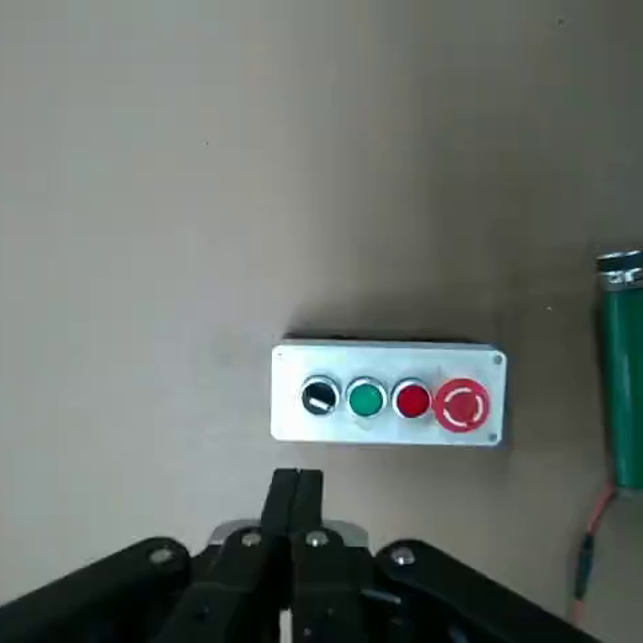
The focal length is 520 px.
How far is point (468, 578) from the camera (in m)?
0.097
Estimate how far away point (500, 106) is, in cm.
42.1
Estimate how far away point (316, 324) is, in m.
0.442
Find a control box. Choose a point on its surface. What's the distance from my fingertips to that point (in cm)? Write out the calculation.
Where the fingertips would meet: at (300, 497), depth ~ 15.6 cm
Control box: at (339, 389), depth ~ 37.7 cm
Ahead = object depth - fingertip depth = 37.7 - 15.6 = 22.1 cm
Right of the fingertips ~ 1.7 cm
Down from the fingertips ~ -0.7 cm
Straight-line distance = sqrt(ahead**2 + right**2 + down**2) = sqrt(22.1**2 + 1.7**2 + (-0.7)**2) = 22.2 cm
